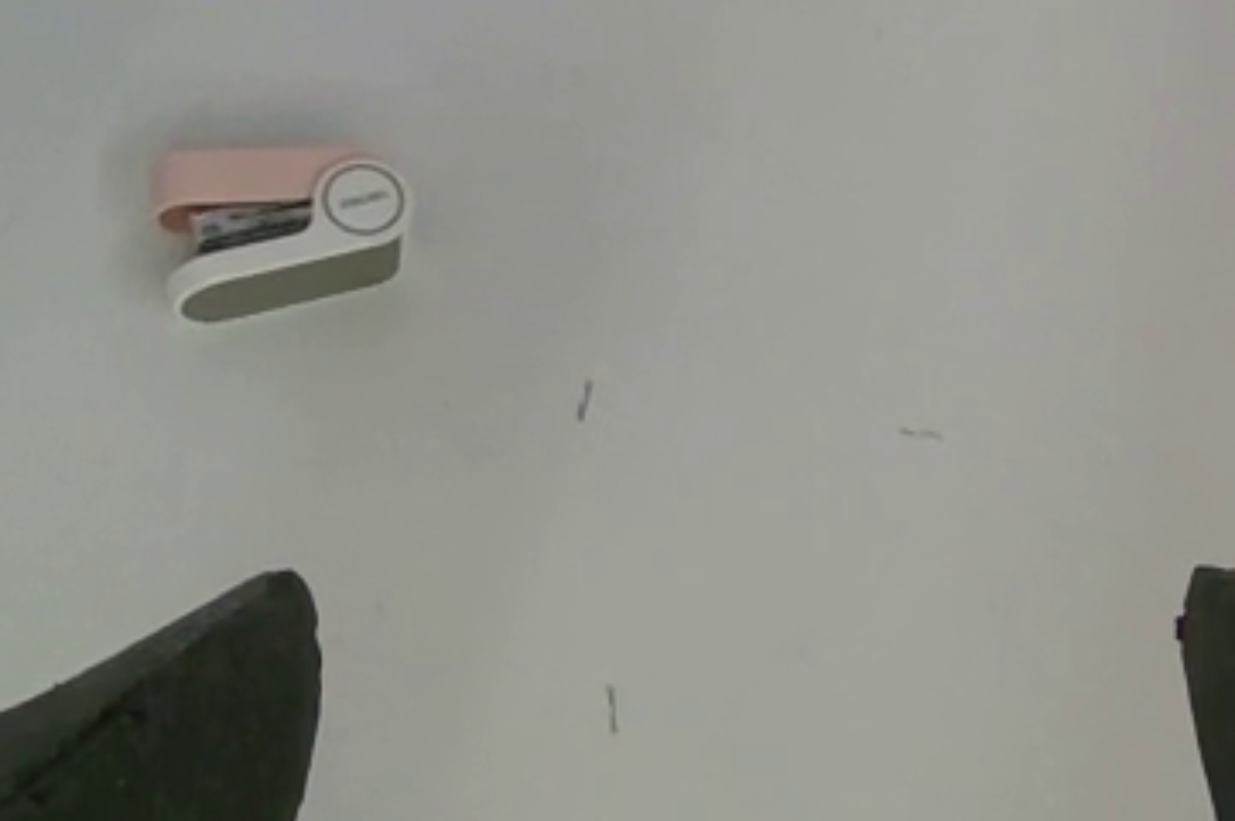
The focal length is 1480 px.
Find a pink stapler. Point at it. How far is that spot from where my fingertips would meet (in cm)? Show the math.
Where the fingertips would meet: at (750, 602), depth ≈ 14.9 cm
Pink stapler: at (282, 210), depth ≈ 38.7 cm
Ahead = object depth - fingertip depth = 38.7 - 14.9 = 23.8 cm
Right of the fingertips ≈ -12.6 cm
Down from the fingertips ≈ -7.5 cm
Distance = √(ahead² + right² + down²) = √(23.8² + (-12.6)² + (-7.5)²) = 28.0 cm
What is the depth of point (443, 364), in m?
0.406
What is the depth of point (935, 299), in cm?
45.6
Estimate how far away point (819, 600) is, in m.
0.415
